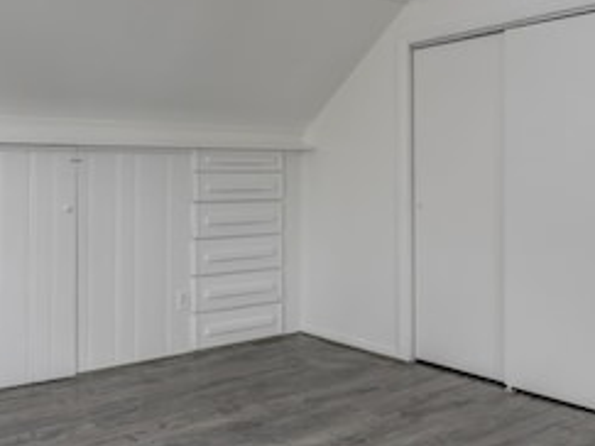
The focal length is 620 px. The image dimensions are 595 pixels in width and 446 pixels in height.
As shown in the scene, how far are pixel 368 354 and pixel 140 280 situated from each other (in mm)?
1646

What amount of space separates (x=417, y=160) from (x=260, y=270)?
133cm

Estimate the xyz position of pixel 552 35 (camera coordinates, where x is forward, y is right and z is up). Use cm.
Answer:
(378, 130, 103)

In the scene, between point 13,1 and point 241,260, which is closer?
point 13,1

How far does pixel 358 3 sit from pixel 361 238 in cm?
160

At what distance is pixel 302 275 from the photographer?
5.03 meters

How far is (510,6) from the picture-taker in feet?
12.7

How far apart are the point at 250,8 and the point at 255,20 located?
0.37ft

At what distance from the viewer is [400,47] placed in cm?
436

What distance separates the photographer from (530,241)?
3.93 metres

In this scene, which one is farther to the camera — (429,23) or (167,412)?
(429,23)

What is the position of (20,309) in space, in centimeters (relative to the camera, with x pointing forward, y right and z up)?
(342, -162, -52)

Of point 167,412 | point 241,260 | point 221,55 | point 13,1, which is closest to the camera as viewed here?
point 13,1

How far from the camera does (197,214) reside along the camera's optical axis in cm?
430

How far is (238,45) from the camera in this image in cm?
381

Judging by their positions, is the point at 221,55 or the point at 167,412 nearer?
the point at 167,412

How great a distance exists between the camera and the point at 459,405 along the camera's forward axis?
3.71 metres

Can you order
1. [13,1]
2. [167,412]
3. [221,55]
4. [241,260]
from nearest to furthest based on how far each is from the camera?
[13,1] < [167,412] < [221,55] < [241,260]

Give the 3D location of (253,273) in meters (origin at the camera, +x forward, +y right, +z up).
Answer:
(4.68, -0.37, -0.36)

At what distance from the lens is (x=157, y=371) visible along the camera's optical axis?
391 centimetres

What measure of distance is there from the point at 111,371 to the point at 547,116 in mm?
2895

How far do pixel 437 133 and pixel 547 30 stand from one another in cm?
83

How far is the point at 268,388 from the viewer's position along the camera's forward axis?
12.2ft
